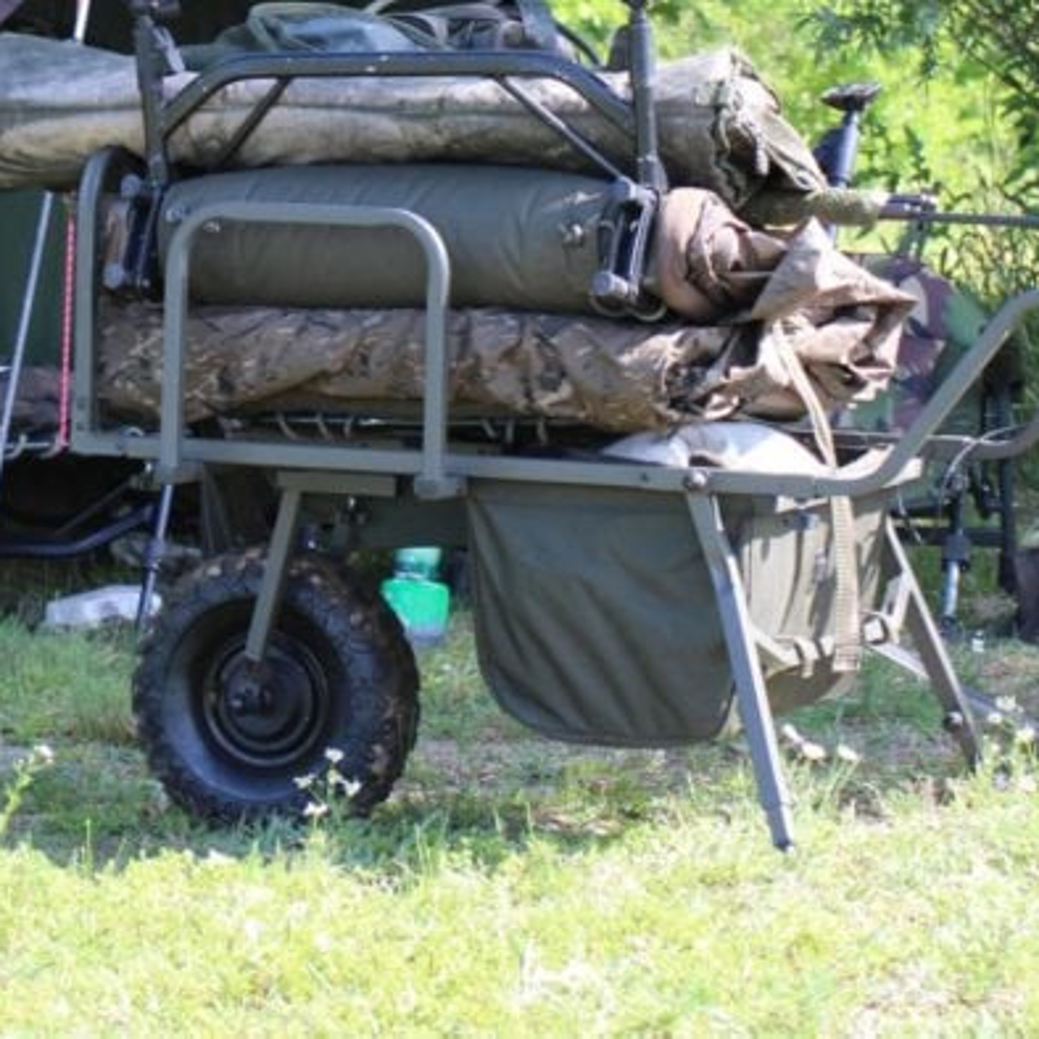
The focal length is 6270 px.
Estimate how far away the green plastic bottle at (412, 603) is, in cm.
1468.0
